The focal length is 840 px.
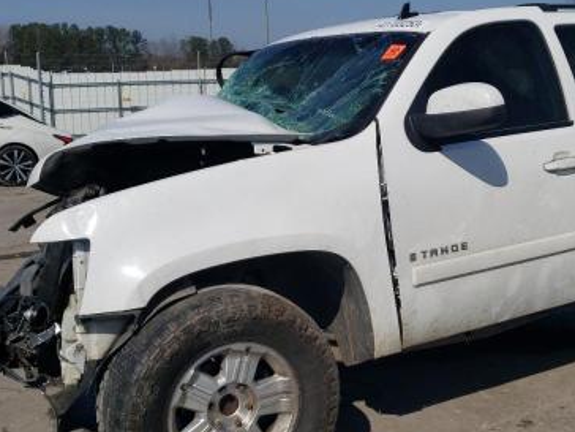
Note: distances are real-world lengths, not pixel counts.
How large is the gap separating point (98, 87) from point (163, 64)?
4456 millimetres

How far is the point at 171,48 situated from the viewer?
30067 millimetres

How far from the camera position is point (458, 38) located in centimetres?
375

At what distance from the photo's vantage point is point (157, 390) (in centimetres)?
295

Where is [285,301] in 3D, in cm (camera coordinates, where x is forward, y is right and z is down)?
(318, -1, 32)

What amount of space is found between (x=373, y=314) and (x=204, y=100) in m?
1.62

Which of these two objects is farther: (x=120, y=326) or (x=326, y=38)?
(x=326, y=38)

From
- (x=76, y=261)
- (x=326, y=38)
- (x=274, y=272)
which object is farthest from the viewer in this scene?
(x=326, y=38)

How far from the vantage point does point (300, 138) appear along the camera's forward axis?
3395 millimetres

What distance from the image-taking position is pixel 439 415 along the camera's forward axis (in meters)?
4.10

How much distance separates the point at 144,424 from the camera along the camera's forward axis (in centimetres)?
295

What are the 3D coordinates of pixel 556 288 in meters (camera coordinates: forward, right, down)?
(3.93, 1.29, 0.35)

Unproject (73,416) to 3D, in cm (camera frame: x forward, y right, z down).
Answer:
(425, -107, 101)

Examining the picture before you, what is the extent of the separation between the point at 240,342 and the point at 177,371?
25cm

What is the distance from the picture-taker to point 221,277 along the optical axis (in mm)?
3380

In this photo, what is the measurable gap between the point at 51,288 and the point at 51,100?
19537mm

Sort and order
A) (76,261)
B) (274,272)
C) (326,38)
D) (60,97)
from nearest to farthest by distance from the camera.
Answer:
1. (76,261)
2. (274,272)
3. (326,38)
4. (60,97)

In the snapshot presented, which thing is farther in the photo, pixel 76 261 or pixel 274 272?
pixel 274 272

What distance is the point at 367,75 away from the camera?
3717 mm

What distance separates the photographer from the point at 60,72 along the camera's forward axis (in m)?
22.8

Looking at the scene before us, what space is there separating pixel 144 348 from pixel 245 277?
736mm

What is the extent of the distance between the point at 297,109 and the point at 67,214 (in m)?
1.29

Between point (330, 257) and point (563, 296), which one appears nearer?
point (330, 257)
